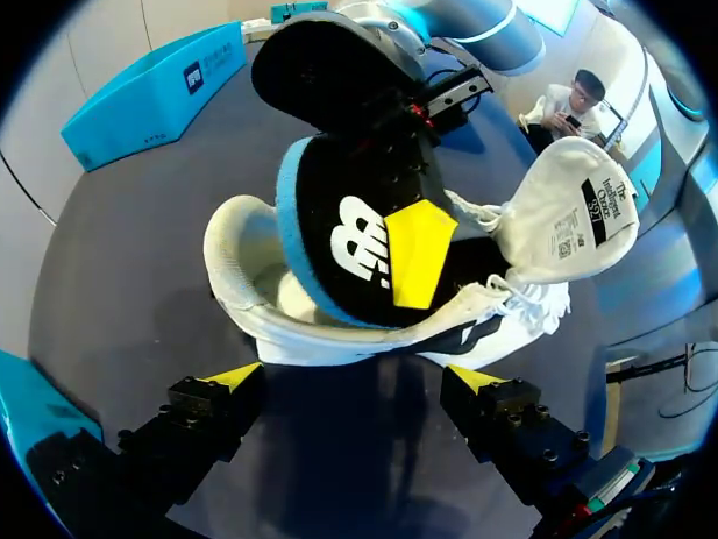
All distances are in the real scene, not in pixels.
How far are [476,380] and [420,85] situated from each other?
0.149 metres

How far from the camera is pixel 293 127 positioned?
29.0 cm

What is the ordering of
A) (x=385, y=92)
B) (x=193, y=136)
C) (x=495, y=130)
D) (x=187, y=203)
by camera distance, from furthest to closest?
(x=495, y=130) → (x=193, y=136) → (x=187, y=203) → (x=385, y=92)

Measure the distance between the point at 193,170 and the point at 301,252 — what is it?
0.949ft

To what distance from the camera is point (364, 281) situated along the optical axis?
8.3 centimetres

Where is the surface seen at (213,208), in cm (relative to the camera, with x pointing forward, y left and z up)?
(22.3, 15.4, 6.5)

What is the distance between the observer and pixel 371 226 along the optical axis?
0.295 ft

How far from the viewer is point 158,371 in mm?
151

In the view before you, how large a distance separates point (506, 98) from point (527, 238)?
230.7cm

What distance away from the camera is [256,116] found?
29.9cm

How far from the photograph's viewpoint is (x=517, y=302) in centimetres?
11.7

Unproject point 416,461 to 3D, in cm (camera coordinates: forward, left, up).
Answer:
(15.0, -4.7, -15.4)

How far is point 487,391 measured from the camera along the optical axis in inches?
2.93

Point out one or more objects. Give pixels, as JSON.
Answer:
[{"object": "shoe", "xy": [334, 328]}]

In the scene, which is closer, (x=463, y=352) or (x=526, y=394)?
(x=526, y=394)

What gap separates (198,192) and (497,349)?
1.095ft

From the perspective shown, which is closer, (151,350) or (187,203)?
(151,350)

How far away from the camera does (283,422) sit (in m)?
0.155
